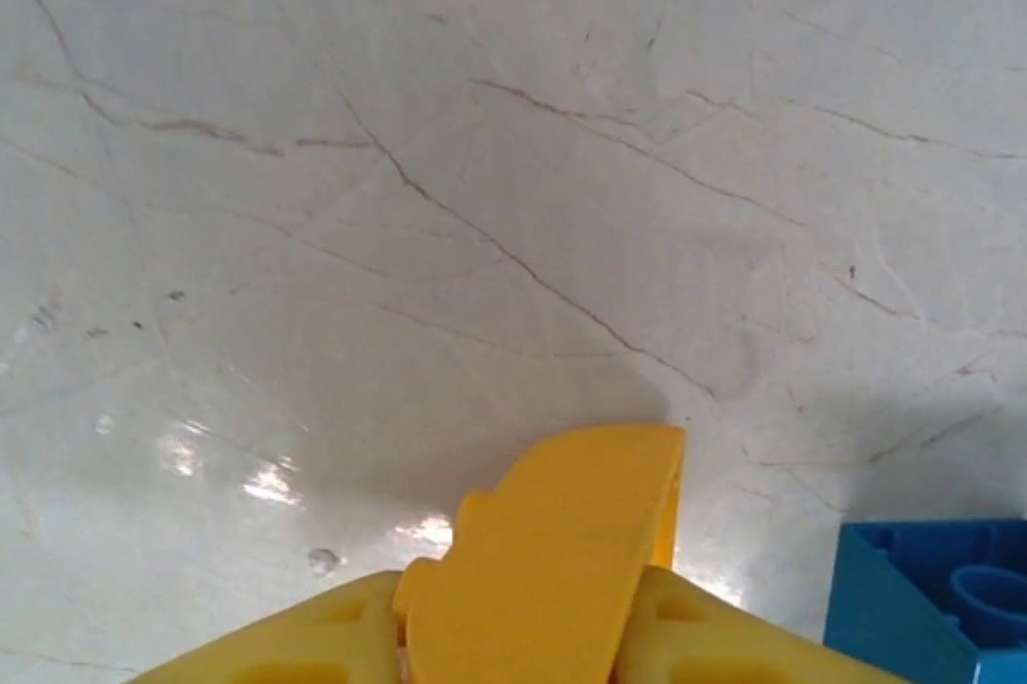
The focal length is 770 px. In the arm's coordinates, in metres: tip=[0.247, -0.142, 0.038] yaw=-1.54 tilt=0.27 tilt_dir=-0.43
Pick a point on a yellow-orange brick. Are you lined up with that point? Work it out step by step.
Yellow-orange brick: pixel (554, 540)
Spot straight below the gripper: (490, 533)
Error right in the picture ≈ 0.003 m
Error up in the picture ≈ 0.014 m
Picture right, in the arm's axes = (cos(yaw), sin(yaw)) = (cos(-1.54), sin(-1.54)) = (0.031, -1.000)
Picture up, in the arm's axes = (-sin(yaw), cos(yaw)) = (1.000, 0.031)
Move = error right · picture right + error up · picture up = 0.003 · (0.031, -1.000) + 0.014 · (1.000, 0.031) = (0.014, -0.003) m
New position = tip + move = (0.247, -0.142) + (0.014, -0.003) = (0.261, -0.145) m
Distance to move = √(0.014² + (-0.003)²) = 0.014 m
Lined up (within 0.02 m)? 0.014 < 0.02, so yes
